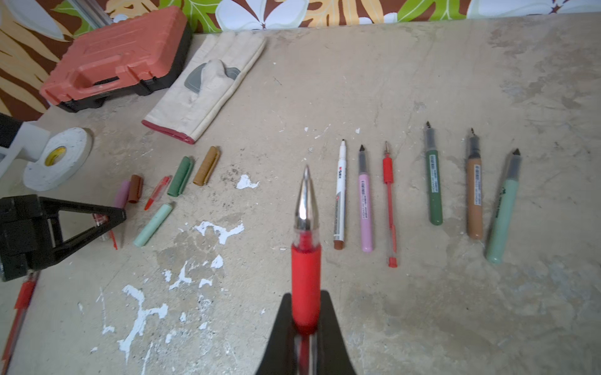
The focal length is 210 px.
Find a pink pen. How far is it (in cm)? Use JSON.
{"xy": [364, 177], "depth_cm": 23.8}
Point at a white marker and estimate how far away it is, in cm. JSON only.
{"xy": [341, 181], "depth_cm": 24.3}
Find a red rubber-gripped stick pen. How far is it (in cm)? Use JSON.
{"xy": [305, 245], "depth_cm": 7.0}
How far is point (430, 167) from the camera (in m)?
0.23
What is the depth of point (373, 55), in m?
0.34
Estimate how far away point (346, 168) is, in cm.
25.9
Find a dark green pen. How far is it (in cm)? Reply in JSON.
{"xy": [430, 142], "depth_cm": 24.5}
